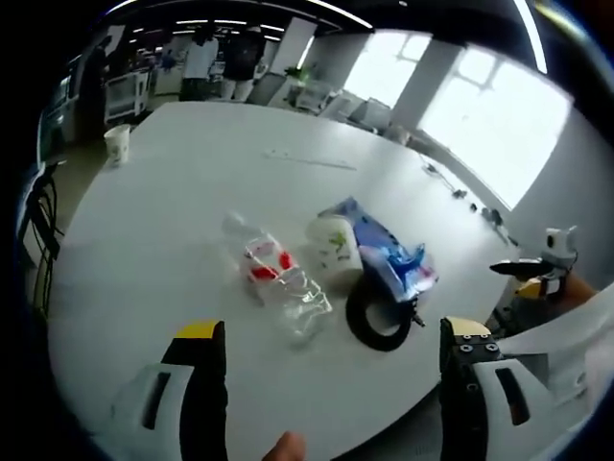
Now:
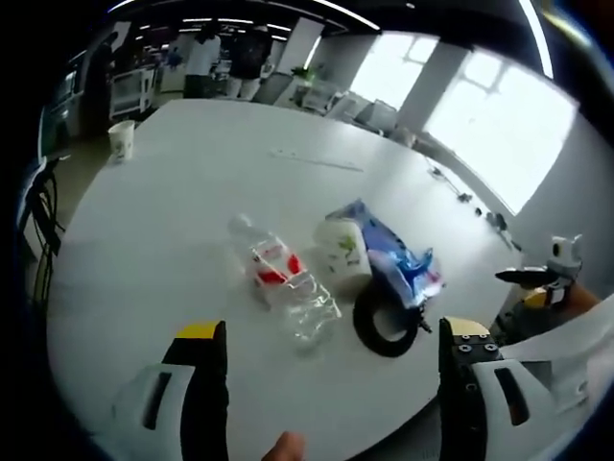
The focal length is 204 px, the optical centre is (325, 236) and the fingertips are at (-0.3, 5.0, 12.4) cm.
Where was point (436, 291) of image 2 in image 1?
[428, 285]
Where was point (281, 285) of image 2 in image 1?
[272, 280]
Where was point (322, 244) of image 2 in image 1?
[314, 241]
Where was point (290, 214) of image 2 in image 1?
[283, 213]
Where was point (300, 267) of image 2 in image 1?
[291, 263]
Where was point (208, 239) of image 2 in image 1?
[203, 239]
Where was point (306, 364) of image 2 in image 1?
[300, 358]
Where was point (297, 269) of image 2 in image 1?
[288, 265]
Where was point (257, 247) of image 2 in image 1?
[249, 244]
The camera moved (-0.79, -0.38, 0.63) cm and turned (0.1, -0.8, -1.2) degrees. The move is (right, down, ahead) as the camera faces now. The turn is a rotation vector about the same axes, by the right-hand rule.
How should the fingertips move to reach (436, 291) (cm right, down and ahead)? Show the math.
Same point in image 1: (428, 285)
Lens distortion: too large to triangulate
Depth ≈ 28.5 cm
Right of the camera ≈ 17.7 cm
Down from the camera ≈ 8.8 cm
From the fingertips = (right, down, depth) - fingertips = (17.7, 8.8, 28.5) - (-0.3, 5.0, 12.4) = (18.0, 3.8, 16.1) cm
Between the fingers? no
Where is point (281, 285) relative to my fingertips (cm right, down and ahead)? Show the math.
Same point in image 1: (272, 280)
Lens distortion: small
Corrected for the turn = (272, 280) rotated by (-0.1, 0.8, 1.2) degrees = (274, 279)
Parallax in x = 274 - 281 = -7 px, too small to triangulate
Depth ≈ 19.1 cm
Right of the camera ≈ -4.3 cm
Down from the camera ≈ 4.8 cm
From the fingertips = (right, down, depth) - fingertips = (-4.3, 4.8, 19.1) - (-0.3, 5.0, 12.4) = (-4.0, -0.2, 6.7) cm
Between the fingers? no
